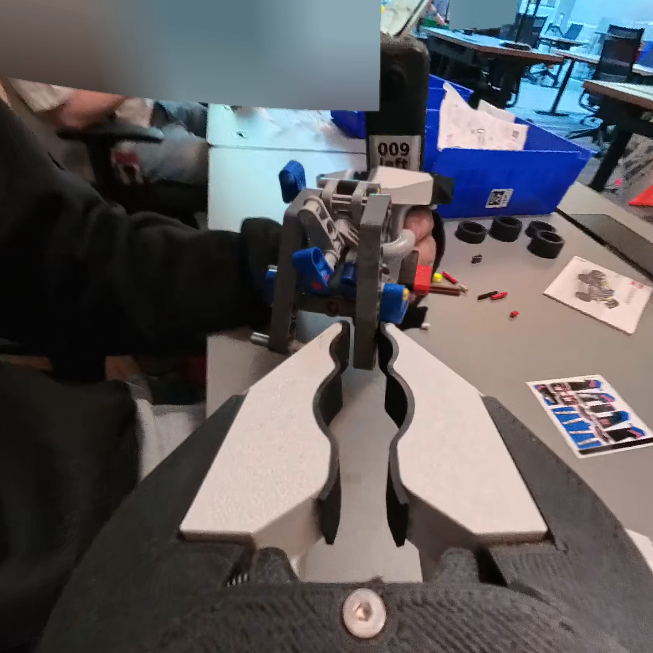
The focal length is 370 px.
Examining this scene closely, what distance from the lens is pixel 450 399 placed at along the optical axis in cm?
8.9

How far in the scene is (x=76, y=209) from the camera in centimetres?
31.6

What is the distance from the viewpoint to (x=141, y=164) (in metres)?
1.22

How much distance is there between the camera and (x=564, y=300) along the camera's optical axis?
42.1 cm

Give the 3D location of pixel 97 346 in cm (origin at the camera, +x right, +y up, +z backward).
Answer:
(-20.4, -2.2, -35.6)

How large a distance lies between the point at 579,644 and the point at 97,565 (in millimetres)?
71

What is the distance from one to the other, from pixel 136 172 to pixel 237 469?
4.409 feet

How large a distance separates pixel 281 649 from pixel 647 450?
0.35m

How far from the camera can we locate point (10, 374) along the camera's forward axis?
0.849 feet

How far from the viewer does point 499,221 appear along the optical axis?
527mm

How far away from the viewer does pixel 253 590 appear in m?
0.05

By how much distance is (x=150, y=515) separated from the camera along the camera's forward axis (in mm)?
67

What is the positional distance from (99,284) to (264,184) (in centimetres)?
36.1

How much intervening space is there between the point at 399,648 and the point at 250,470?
0.04 meters

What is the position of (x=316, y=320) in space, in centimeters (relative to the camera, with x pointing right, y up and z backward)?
(-0.7, 0.3, -36.2)

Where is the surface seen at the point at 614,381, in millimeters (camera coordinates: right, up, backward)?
(281, -54, -324)

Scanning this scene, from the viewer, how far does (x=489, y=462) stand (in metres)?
0.07
